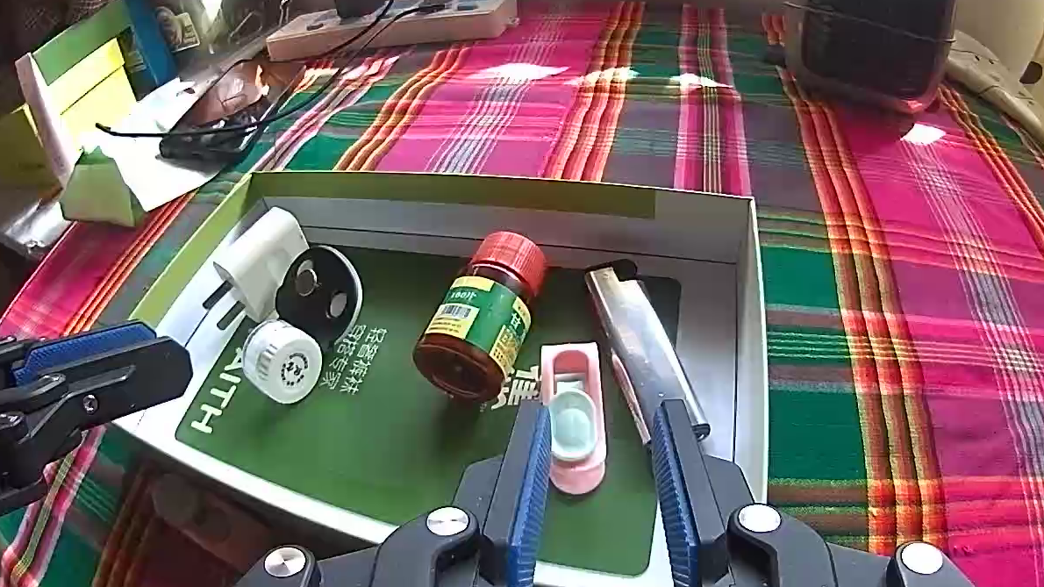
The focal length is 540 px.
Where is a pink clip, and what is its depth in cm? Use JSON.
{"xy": [572, 396], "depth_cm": 15.6}
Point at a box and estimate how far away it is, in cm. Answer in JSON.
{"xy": [694, 245], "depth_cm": 21.7}
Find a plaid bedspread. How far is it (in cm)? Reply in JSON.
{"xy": [972, 380], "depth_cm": 17.7}
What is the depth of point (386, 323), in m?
0.206
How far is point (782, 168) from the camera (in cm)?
27.8
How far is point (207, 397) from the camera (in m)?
0.178
